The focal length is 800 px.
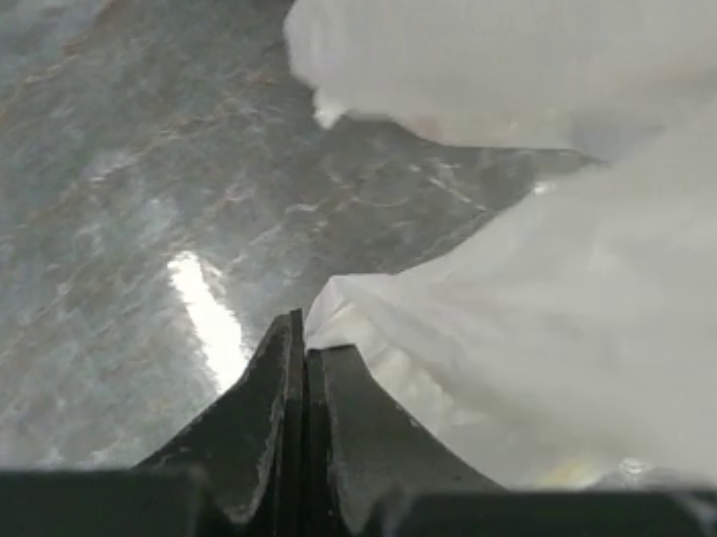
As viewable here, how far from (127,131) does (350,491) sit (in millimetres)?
270

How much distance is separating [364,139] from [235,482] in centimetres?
25.8

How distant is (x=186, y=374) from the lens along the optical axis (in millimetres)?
335

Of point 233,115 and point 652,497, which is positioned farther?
point 233,115

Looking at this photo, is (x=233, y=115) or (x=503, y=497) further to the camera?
(x=233, y=115)

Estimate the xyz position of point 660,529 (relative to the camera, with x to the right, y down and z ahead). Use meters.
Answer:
(0.012, 0.011, 0.034)

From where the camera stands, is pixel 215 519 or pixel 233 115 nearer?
pixel 215 519

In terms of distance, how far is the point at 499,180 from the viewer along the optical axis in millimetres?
331

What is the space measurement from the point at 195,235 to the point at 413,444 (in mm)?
249

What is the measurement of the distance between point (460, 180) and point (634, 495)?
0.30m

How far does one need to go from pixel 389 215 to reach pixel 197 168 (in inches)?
3.17

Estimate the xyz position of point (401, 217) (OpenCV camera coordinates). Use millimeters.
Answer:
(17, -21, 330)

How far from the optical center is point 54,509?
1.29 inches

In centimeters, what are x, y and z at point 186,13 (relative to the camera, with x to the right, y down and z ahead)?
(-6.8, -10.1, 31.0)

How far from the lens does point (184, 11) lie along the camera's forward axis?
1.016 ft

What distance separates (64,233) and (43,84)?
6.0 centimetres

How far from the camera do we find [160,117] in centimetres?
31.6

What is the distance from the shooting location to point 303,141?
12.67 inches

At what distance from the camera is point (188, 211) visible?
0.32 m

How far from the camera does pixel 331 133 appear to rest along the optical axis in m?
0.32

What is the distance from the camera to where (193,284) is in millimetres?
329
